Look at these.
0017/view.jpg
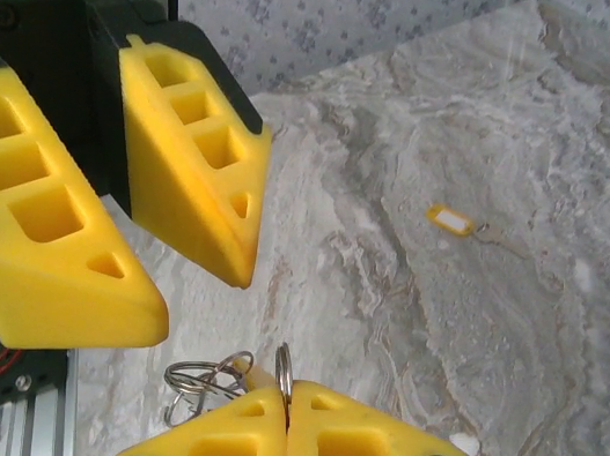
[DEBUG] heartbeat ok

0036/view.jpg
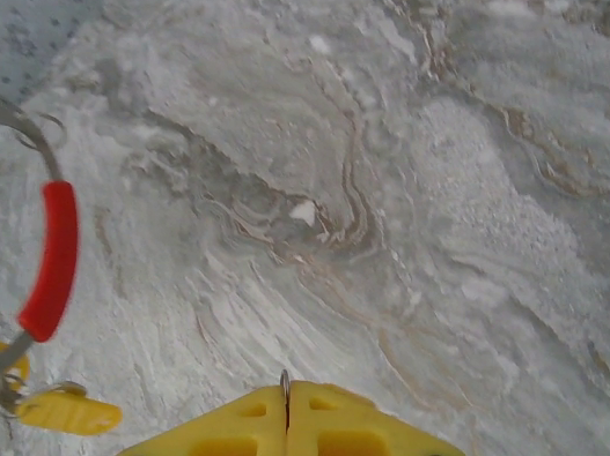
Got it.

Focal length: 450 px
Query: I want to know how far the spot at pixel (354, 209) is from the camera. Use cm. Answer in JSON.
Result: {"answer_cm": 31.7}
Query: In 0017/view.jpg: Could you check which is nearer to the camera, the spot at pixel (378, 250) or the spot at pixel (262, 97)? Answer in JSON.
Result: {"answer": "spot at pixel (378, 250)"}
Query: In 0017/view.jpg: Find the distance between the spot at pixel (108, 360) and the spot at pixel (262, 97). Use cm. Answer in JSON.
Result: {"answer_cm": 41.3}
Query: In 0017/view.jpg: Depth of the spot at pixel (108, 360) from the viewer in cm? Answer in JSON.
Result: {"answer_cm": 41.0}
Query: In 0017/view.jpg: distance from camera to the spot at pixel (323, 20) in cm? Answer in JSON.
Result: {"answer_cm": 67.4}
